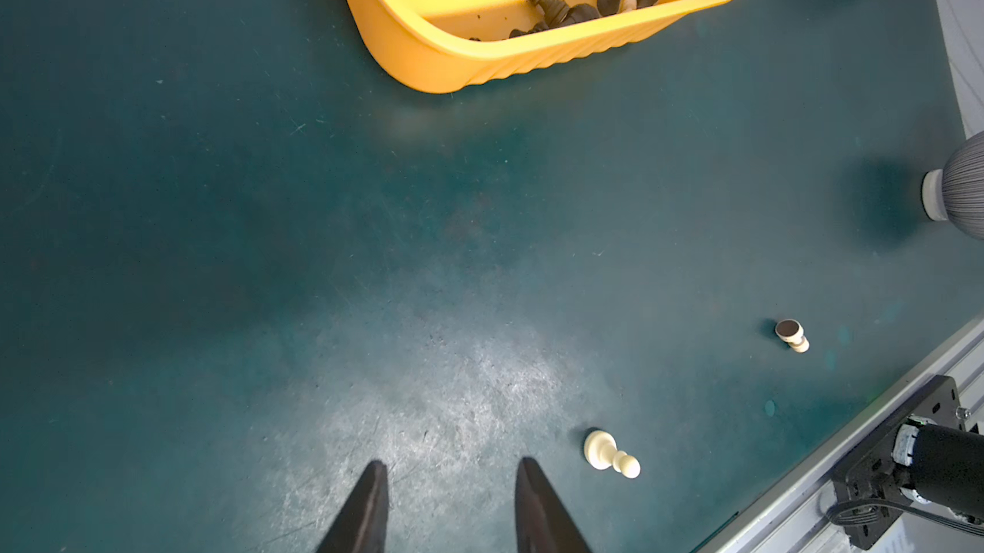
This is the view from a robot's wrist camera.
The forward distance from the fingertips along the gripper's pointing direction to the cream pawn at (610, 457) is 9.7 centimeters.
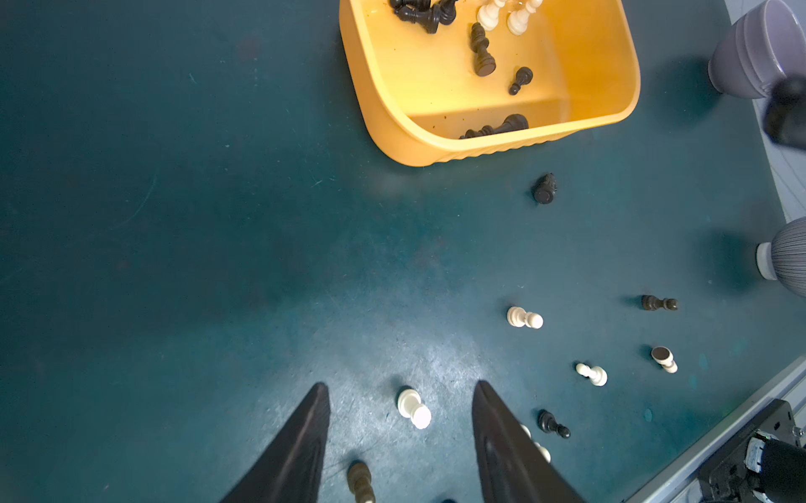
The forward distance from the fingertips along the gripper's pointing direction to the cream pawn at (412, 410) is 5.6 centimeters.
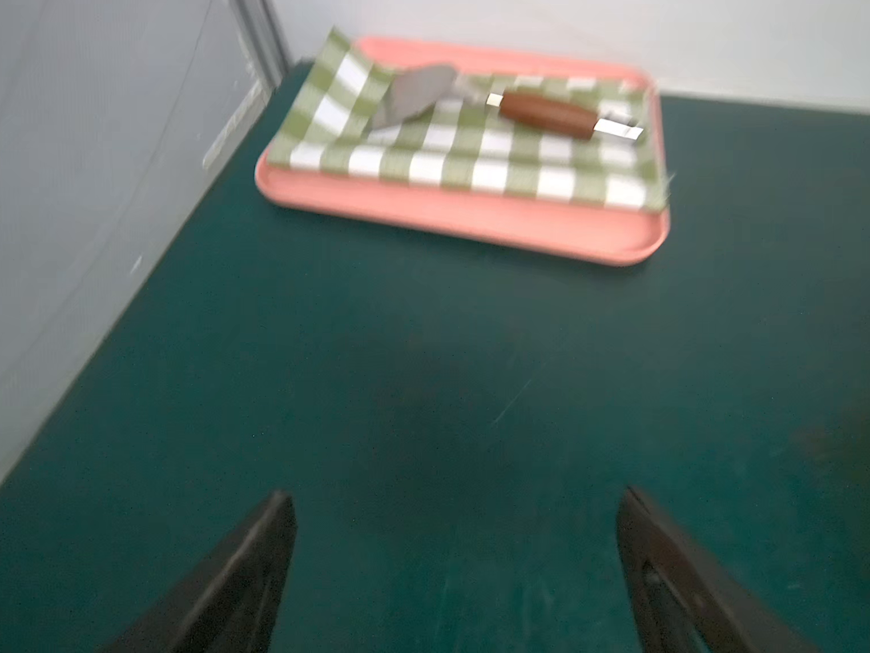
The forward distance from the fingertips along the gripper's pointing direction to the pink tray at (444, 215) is 21.6 centimeters.
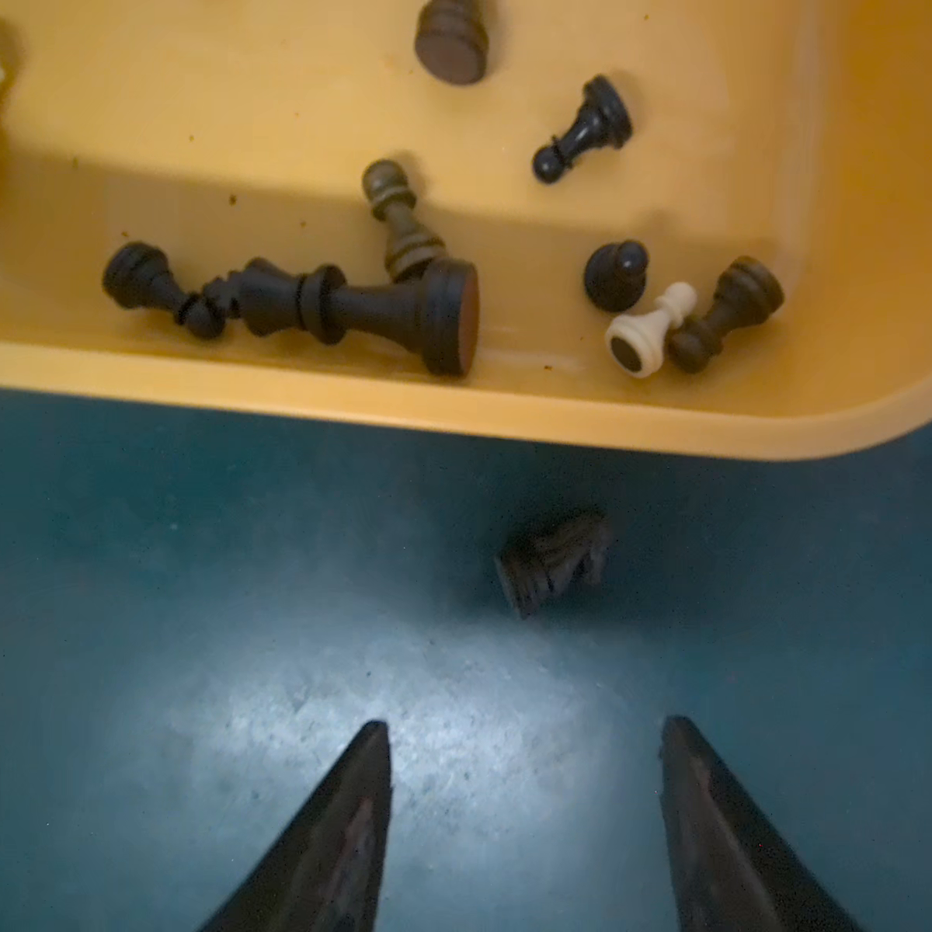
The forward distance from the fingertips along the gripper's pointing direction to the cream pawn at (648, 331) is 6.6 centimeters.
